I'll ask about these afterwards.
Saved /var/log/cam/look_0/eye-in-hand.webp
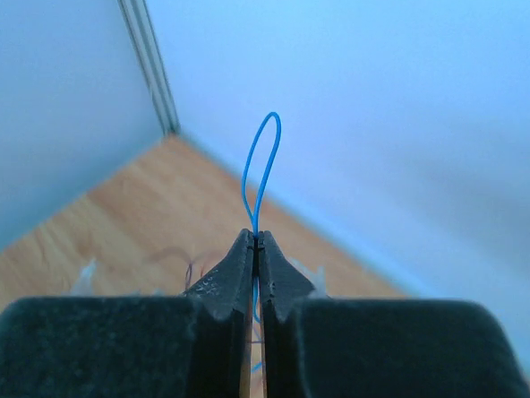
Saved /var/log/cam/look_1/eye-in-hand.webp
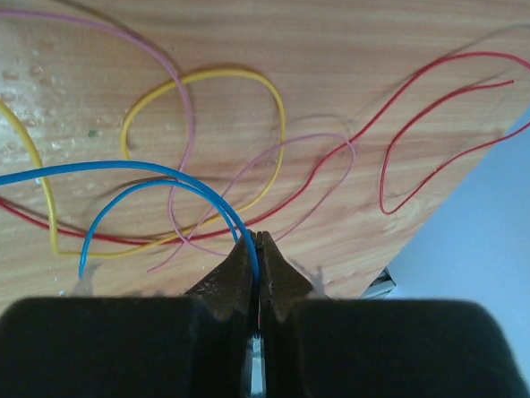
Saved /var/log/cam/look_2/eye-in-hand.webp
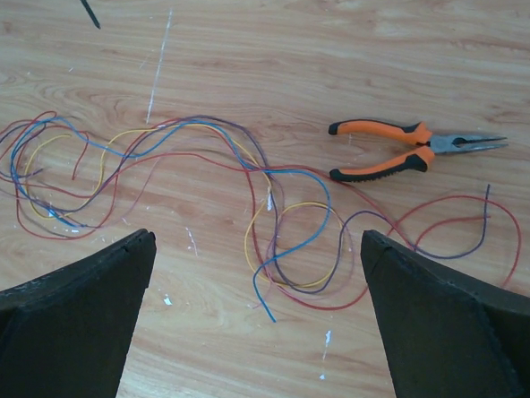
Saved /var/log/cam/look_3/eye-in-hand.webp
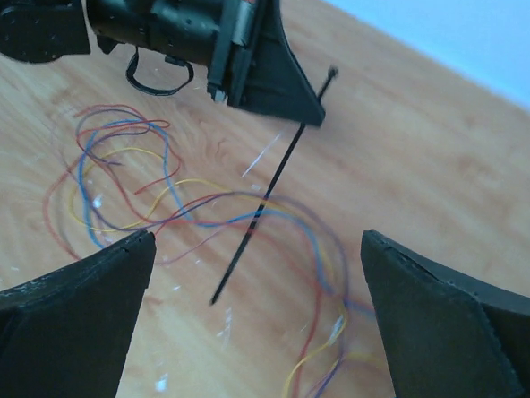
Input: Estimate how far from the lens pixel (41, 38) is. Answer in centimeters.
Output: 23.3 centimetres
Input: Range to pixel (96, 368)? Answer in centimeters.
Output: 9.9 centimetres
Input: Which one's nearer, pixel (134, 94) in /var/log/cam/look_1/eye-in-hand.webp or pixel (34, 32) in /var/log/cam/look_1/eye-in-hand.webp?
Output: pixel (34, 32) in /var/log/cam/look_1/eye-in-hand.webp
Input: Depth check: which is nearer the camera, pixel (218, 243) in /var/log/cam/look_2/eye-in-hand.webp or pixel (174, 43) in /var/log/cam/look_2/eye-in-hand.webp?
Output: pixel (218, 243) in /var/log/cam/look_2/eye-in-hand.webp
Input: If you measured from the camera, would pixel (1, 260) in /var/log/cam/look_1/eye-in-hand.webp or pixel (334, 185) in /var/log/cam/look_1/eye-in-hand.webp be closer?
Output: pixel (1, 260) in /var/log/cam/look_1/eye-in-hand.webp
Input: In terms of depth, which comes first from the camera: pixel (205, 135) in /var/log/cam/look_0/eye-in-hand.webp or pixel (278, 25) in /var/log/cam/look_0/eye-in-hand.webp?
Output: pixel (278, 25) in /var/log/cam/look_0/eye-in-hand.webp
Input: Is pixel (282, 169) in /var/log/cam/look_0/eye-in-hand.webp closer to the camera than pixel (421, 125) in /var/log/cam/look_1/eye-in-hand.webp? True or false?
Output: false
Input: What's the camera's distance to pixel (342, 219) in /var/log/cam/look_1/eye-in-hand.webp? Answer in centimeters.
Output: 24.4 centimetres
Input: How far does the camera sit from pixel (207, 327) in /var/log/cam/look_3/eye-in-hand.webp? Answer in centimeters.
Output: 28.7 centimetres
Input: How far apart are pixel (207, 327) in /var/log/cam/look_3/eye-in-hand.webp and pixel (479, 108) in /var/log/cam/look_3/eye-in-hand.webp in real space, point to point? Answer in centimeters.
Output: 43.5 centimetres
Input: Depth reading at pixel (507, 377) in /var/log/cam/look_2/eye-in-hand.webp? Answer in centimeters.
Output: 6.6 centimetres
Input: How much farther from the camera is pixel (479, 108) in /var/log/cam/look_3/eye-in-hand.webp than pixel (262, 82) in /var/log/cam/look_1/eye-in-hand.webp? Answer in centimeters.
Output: 33.0 centimetres
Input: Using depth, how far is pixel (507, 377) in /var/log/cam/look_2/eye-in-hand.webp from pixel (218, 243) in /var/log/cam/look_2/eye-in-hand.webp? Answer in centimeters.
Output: 30.2 centimetres
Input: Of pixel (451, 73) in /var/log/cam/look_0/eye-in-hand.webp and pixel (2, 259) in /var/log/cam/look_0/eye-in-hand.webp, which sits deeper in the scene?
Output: pixel (2, 259) in /var/log/cam/look_0/eye-in-hand.webp
